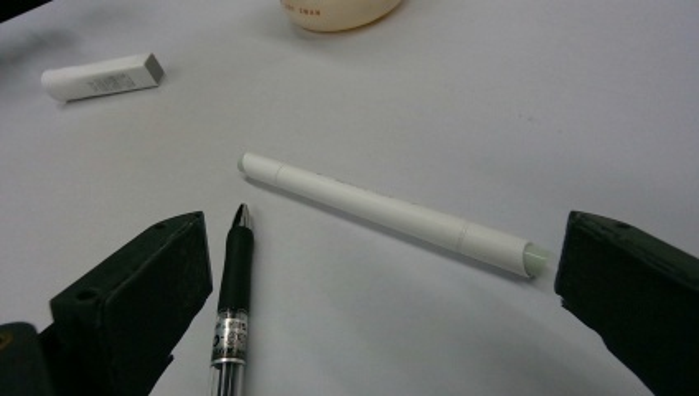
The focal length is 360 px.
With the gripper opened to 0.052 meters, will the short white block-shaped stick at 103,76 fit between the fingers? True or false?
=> true
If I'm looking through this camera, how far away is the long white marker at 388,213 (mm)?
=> 148 millimeters
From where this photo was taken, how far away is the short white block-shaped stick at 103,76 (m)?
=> 0.268 meters
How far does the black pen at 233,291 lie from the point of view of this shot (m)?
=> 0.138 meters
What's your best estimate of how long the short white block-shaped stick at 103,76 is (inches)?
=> 3.6 inches
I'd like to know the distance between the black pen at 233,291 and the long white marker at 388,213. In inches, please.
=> 2.7 inches
